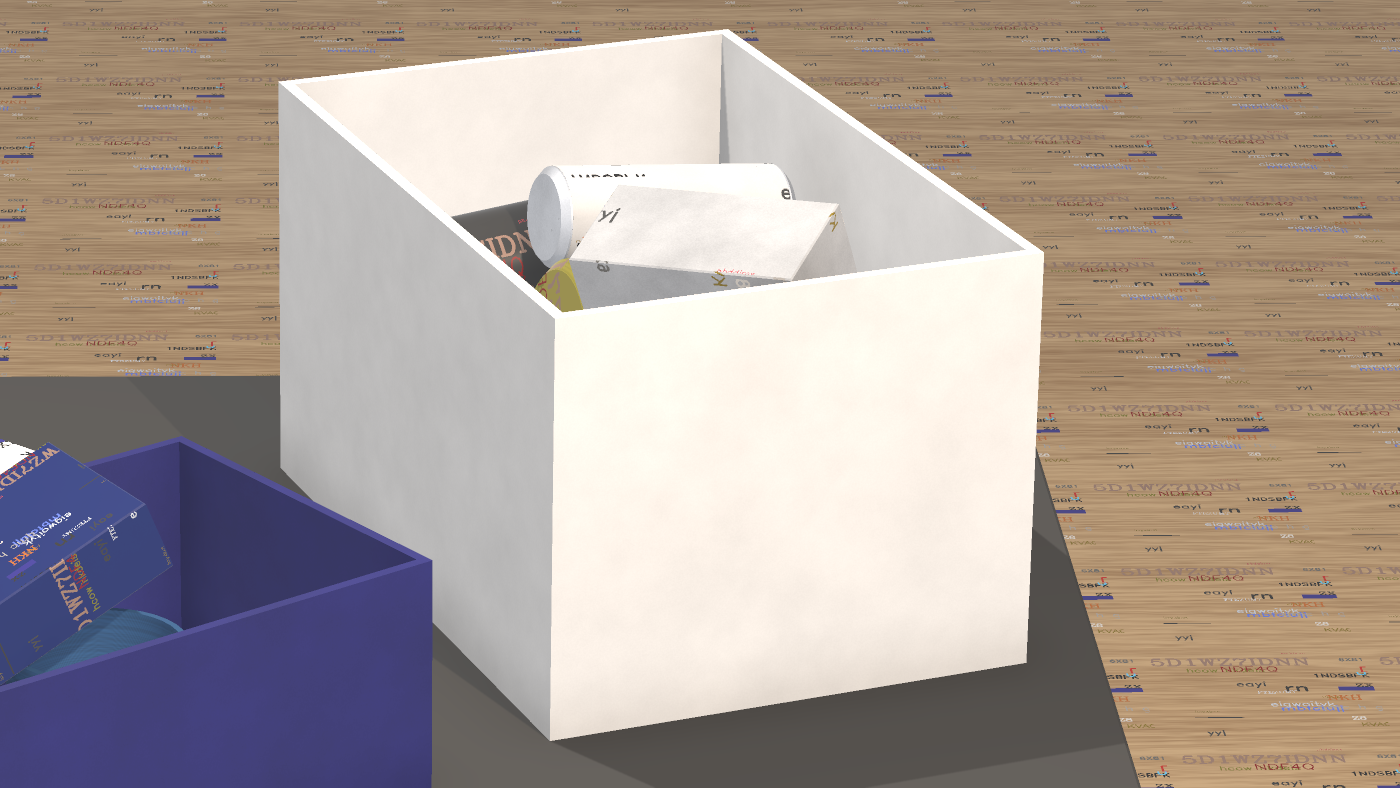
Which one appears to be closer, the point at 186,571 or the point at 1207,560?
the point at 186,571

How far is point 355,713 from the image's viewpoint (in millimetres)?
2836

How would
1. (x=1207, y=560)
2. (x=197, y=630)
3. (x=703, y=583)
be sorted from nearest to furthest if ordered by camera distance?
1. (x=197, y=630)
2. (x=703, y=583)
3. (x=1207, y=560)

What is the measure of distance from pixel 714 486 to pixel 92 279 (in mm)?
2449

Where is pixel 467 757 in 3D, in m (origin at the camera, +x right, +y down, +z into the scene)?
(-0.113, 0.176, 2.920)

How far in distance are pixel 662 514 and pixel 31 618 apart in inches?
12.88

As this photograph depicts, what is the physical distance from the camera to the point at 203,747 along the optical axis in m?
2.779

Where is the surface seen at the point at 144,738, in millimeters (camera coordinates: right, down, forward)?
(-254, 157, 2754)

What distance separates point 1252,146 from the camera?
5713mm

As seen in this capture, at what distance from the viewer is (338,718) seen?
9.283 ft

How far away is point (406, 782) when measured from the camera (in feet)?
9.419

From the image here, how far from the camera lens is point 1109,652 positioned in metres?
4.595

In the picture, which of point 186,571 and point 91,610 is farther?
point 186,571

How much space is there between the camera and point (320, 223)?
10.337ft

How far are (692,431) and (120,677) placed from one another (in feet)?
1.095

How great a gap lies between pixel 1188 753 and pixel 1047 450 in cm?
59.8

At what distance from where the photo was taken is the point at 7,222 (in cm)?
544.5

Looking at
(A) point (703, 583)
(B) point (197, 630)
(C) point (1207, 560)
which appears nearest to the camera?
(B) point (197, 630)

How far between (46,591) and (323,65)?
123.43 inches

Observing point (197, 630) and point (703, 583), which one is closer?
point (197, 630)

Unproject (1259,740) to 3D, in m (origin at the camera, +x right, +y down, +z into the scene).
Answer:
(0.413, 0.256, 4.450)

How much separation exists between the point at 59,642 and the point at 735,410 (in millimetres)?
355

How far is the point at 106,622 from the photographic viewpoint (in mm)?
2852
